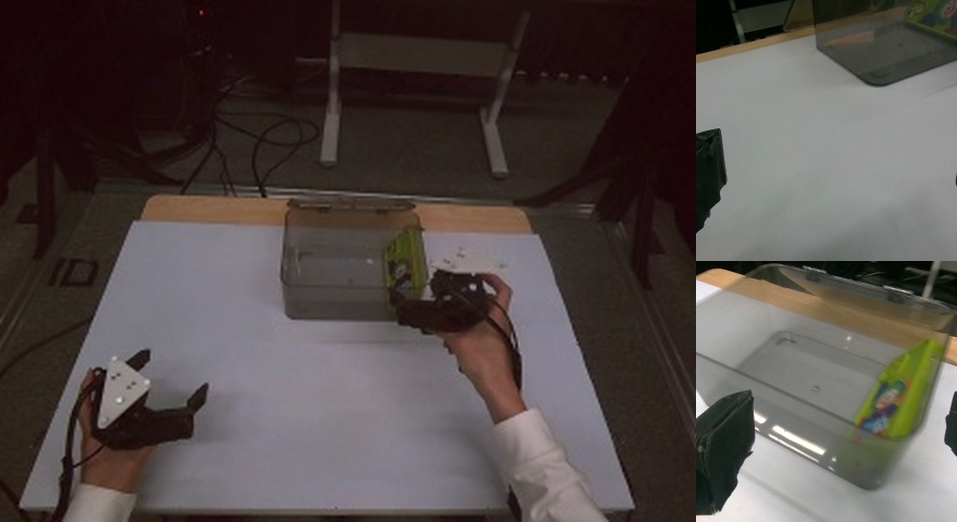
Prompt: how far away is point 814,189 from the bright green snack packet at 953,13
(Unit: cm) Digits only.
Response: 25.4

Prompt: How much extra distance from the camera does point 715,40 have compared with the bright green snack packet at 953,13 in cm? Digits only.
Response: 122.0

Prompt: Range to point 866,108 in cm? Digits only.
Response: 25.8

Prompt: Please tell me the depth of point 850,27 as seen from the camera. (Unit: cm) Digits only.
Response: 28.0

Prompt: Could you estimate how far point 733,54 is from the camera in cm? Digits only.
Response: 38.7

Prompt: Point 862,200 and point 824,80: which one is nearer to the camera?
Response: point 862,200

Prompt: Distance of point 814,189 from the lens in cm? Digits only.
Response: 18.3

